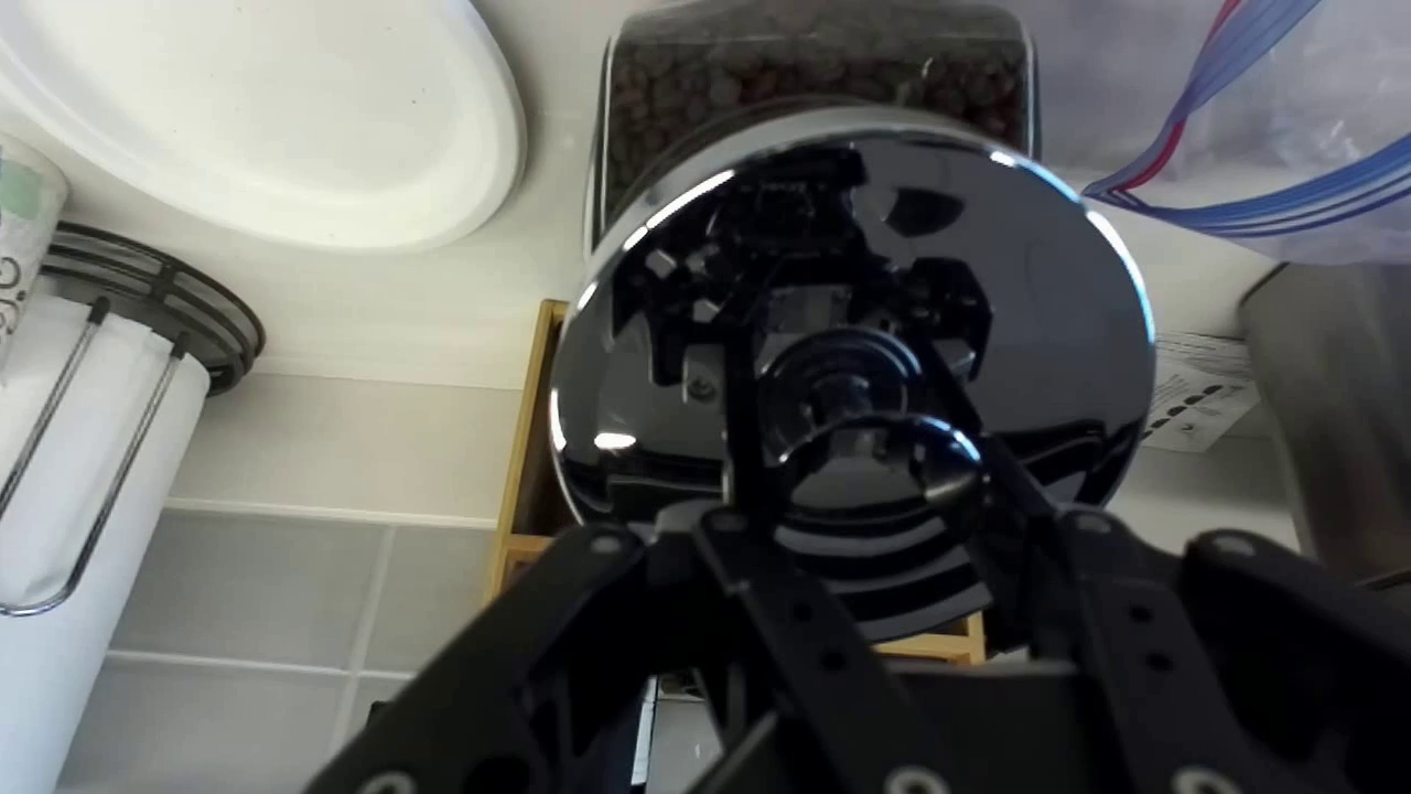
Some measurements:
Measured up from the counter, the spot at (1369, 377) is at 7.4 centimeters.
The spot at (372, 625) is 17.5 centimeters above the counter.
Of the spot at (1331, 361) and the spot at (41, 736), the spot at (41, 736) is higher.
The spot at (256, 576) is 15.0 centimeters above the counter.
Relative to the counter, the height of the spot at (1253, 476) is 2.0 centimeters.
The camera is 27.5 centimeters above the counter.
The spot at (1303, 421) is 7.1 centimeters above the counter.
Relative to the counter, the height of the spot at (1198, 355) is 0.0 centimeters.
